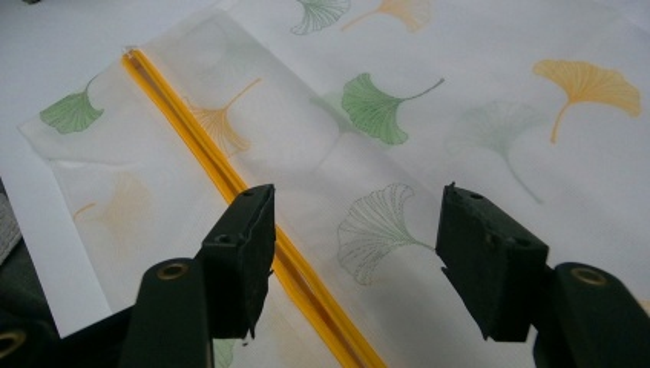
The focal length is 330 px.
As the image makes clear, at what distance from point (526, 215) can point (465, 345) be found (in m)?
0.07

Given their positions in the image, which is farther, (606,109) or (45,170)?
(45,170)

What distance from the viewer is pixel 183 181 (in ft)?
0.63

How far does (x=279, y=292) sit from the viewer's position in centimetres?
15.8

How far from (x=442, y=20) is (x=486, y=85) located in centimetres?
5.8

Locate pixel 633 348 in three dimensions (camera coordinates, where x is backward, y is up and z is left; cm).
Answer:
(-4.9, -2.4, -4.6)

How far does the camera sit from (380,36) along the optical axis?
0.22m

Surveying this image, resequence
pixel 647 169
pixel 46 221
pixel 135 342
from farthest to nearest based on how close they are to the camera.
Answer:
1. pixel 46 221
2. pixel 647 169
3. pixel 135 342

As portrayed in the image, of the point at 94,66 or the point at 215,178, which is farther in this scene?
the point at 94,66

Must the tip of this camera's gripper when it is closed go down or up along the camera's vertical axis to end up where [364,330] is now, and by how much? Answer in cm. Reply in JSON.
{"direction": "down", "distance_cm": 5.8}

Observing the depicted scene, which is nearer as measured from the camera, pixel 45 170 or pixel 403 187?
pixel 403 187

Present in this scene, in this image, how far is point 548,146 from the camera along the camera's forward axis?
17.0cm

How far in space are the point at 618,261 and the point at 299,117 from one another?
0.17 meters

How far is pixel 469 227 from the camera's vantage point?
0.08 meters

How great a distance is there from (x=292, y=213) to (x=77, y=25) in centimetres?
25.7

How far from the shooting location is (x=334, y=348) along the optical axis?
0.474 ft

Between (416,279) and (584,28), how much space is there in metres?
0.18

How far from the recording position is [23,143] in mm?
226

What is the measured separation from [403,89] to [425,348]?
0.14 m

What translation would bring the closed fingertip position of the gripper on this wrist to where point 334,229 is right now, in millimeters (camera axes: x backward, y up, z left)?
(-55, -16, 4)

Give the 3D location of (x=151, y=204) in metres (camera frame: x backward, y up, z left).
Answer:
(-0.190, -0.012, 0.099)

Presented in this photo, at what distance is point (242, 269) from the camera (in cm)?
7.0

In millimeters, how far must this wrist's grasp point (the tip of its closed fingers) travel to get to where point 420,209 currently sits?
66

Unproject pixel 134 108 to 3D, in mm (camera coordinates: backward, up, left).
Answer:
(-223, 51, 128)

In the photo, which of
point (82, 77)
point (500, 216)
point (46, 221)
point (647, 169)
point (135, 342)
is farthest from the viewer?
point (82, 77)

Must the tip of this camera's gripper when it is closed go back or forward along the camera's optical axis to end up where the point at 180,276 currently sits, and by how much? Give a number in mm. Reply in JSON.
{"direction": "back", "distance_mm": 50}

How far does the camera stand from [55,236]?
192 millimetres
